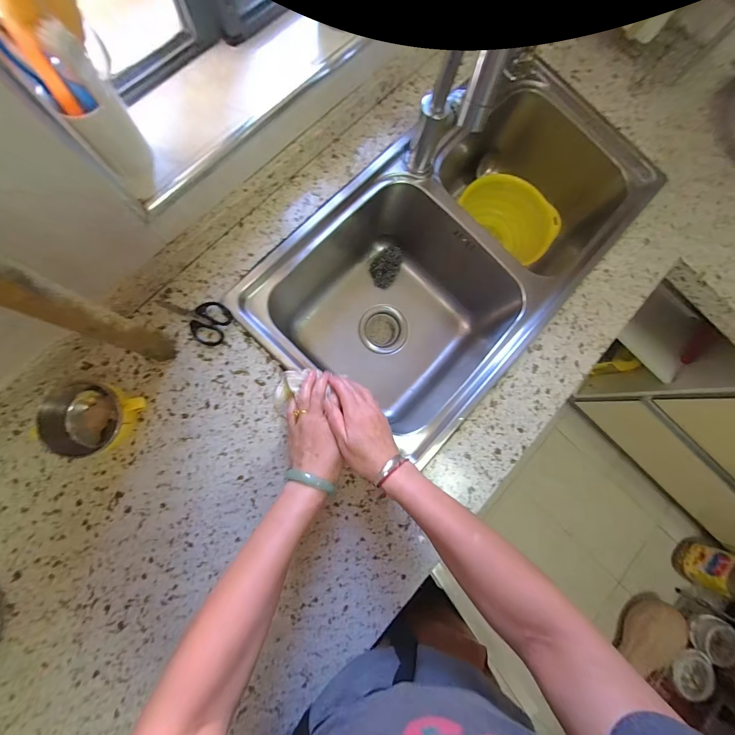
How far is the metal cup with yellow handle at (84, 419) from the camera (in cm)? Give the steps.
Endpoints: (37, 410), (145, 410)
True size ≈ 14.3 cm
Size in the image = 145 - 37 = 108 px
Focal length ≈ 320 px
Depth = focal length × true size / size in the image = 320 × 14.3 / 108 = 42.4 cm
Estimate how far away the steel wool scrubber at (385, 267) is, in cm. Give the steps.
Endpoints: (385, 246), (385, 289)
True size ≈ 9.8 cm
Size in the image = 289 - 246 = 43 px
Depth = focal length × true size / size in the image = 320 × 9.8 / 43 = 72.9 cm
